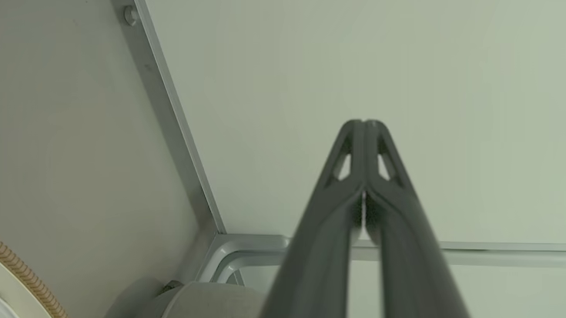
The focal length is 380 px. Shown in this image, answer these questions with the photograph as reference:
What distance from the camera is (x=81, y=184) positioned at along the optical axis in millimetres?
661

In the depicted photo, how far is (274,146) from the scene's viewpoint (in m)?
0.775

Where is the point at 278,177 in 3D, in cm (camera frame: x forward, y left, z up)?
(82.3, 0.6, -3.7)

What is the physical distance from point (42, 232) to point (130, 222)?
18.5 cm

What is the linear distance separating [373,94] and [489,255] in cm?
48.0

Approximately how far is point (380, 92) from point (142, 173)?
1.608 feet

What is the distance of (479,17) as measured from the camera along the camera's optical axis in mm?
512

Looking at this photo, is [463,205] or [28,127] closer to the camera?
[28,127]

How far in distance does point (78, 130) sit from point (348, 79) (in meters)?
0.444

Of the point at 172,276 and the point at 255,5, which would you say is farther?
the point at 172,276

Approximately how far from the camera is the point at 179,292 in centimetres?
81.5

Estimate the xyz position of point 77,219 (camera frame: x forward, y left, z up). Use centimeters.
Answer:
(65.8, 31.7, -9.1)

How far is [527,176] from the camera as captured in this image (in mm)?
653

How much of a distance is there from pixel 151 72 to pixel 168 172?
0.220 metres

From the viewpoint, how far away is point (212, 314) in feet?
2.457

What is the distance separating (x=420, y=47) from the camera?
570 millimetres

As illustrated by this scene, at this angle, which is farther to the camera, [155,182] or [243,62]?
[155,182]

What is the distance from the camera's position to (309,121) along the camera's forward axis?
2.350 ft

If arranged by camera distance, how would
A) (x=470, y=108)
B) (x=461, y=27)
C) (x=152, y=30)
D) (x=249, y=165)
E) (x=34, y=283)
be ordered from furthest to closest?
(x=249, y=165) → (x=152, y=30) → (x=470, y=108) → (x=461, y=27) → (x=34, y=283)

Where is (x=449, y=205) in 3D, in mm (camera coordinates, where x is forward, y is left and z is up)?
(755, -347, -101)

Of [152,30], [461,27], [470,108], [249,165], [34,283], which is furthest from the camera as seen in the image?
[249,165]

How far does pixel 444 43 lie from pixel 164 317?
0.697 metres

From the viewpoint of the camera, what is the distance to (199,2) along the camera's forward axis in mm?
632
